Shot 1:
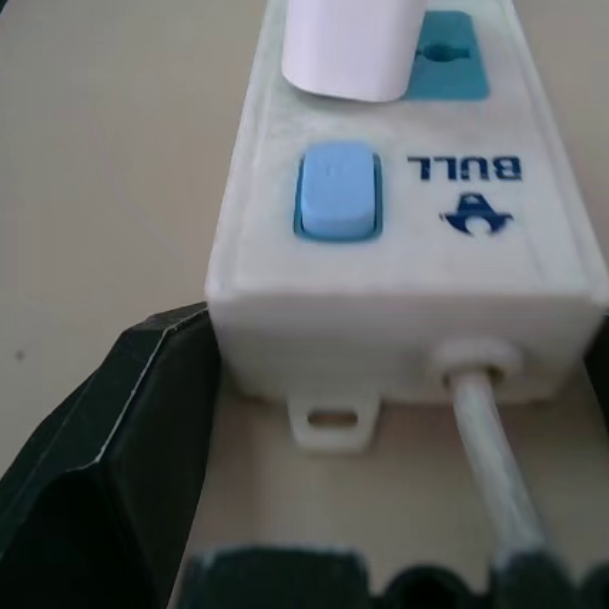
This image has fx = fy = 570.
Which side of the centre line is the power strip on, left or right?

right

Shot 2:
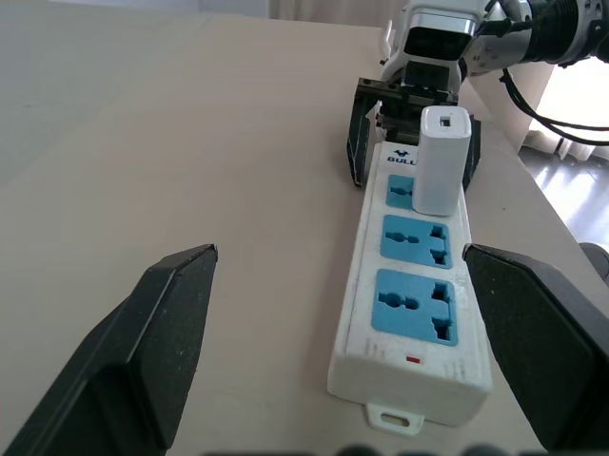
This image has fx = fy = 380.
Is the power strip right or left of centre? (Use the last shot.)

right

